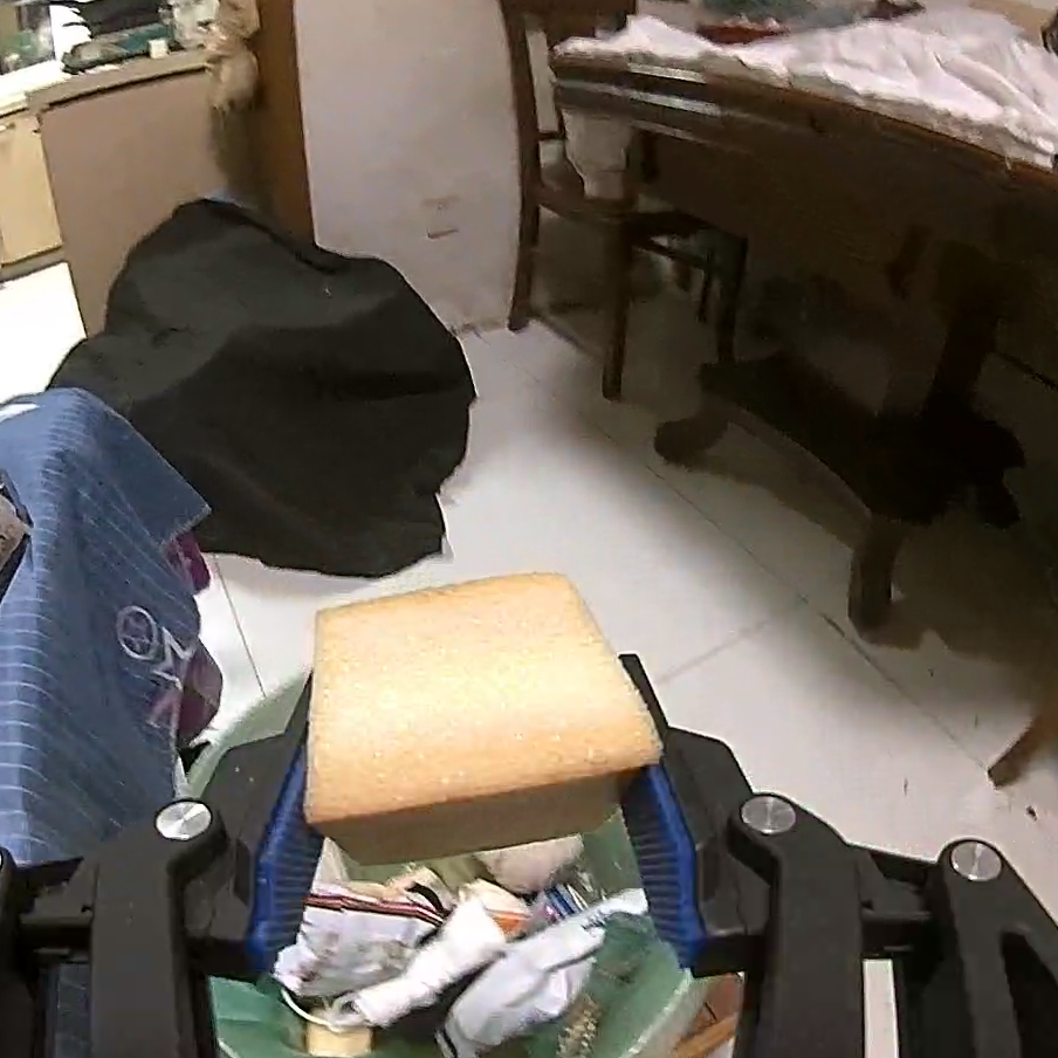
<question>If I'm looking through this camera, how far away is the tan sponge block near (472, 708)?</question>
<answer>9.3 cm.</answer>
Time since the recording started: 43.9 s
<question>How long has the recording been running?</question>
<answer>43.9 s</answer>
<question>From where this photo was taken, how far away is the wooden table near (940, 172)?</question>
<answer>41.5 cm.</answer>
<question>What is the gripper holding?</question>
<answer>A tan sponge block</answer>
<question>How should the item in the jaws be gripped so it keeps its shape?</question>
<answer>Gently, without squeezing hard</answer>
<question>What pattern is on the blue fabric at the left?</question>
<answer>It has thin, light-coloured stripes.</answer>
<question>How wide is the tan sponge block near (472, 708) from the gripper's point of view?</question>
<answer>4.4 cm.</answer>
